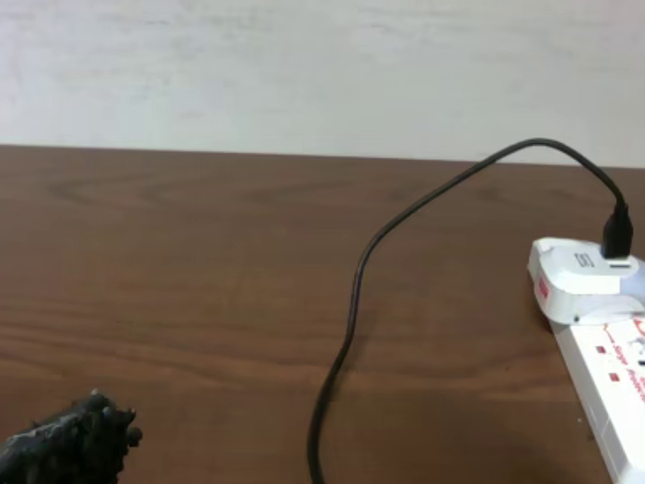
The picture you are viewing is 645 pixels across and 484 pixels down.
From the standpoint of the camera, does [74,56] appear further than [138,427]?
Yes

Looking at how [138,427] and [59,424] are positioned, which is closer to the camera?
[59,424]

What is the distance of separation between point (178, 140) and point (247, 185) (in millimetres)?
126

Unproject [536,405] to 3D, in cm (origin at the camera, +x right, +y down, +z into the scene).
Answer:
(12.3, 9.4, 30.0)

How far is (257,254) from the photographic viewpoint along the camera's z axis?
0.45 m

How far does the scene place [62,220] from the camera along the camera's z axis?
50.8 cm

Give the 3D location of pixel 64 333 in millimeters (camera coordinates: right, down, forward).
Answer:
(-168, 60, 376)

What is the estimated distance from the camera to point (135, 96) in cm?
61.1

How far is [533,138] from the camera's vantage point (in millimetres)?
584

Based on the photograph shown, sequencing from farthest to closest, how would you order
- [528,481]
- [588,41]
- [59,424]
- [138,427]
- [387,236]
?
[588,41]
[387,236]
[138,427]
[528,481]
[59,424]

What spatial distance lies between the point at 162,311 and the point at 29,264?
0.13 m

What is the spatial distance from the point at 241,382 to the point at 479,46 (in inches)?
16.21

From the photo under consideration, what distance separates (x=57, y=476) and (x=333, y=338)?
0.28 meters

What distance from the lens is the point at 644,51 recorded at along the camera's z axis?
1.721 feet

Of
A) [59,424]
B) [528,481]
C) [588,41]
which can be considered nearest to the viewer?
[59,424]

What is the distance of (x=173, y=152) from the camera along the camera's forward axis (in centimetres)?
63.6

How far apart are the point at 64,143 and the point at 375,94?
35.7cm

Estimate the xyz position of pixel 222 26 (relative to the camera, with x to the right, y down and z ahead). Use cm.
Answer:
(-9.9, -21.8, 56.3)

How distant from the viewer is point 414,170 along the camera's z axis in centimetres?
57.8

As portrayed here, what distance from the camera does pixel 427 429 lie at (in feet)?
0.96

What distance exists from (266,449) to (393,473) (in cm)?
6.7

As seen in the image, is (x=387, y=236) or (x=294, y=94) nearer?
(x=387, y=236)

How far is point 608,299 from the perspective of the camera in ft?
1.02
